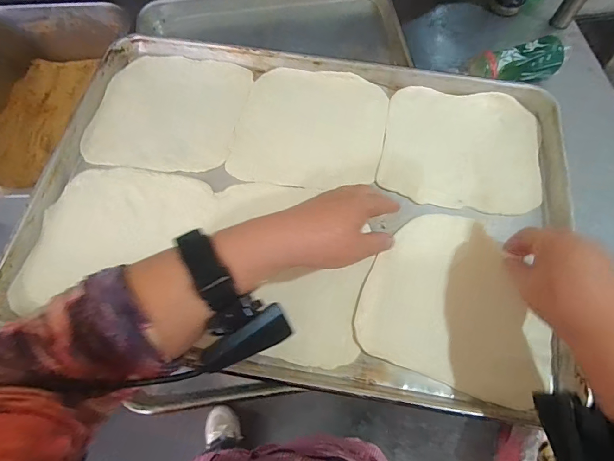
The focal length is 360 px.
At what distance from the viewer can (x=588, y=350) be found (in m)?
0.266

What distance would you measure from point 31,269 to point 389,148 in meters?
0.443

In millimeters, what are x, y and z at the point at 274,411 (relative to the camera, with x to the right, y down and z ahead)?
(-103, 572, 1143)

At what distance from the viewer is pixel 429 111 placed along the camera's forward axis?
47.9 centimetres

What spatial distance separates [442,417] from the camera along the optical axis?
119.7 cm

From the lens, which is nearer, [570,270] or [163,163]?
[570,270]

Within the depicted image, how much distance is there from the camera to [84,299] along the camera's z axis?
0.246 metres

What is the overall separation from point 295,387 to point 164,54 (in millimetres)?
477

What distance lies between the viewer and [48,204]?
1.415 feet

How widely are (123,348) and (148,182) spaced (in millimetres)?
255

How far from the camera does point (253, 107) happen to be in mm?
481

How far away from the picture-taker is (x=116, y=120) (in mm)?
479

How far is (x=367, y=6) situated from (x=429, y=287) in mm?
492

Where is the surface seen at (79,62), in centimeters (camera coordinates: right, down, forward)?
(-40.5, -30.0, 65.0)

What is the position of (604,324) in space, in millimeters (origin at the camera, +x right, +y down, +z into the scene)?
(220, 69, 262)

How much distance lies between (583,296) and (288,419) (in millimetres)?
1050

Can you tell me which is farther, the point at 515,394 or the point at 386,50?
the point at 386,50

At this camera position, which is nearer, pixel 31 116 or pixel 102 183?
pixel 102 183

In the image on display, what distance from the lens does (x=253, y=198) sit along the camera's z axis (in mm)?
433

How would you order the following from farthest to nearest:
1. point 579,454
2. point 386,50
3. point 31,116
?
point 31,116, point 386,50, point 579,454

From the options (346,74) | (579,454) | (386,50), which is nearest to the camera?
(579,454)

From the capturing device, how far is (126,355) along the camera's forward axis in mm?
242

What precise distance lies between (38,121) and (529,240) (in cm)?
75.4
